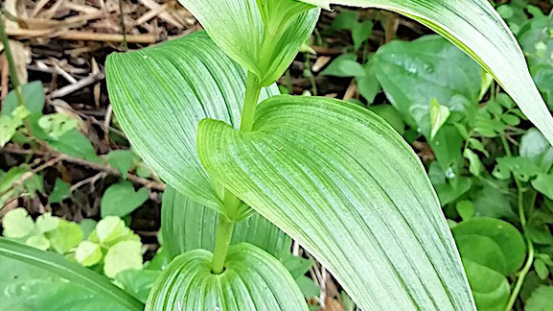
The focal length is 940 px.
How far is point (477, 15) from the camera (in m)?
0.228
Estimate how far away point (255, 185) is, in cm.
22.9
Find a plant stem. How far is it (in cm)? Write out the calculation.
Position in the image: (229, 196)
Endpoints: (216, 273), (254, 75)
Size in pixels = sqrt((254 - 216)^2 + (273 - 75)^2) = 202 px
True size: about 6.0 cm
Depth = focal length * true size / size in pixels = 940 * 6.0 / 202 = 27.9 cm
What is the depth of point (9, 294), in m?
0.327
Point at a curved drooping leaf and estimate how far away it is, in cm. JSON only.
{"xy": [371, 243], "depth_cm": 21.7}
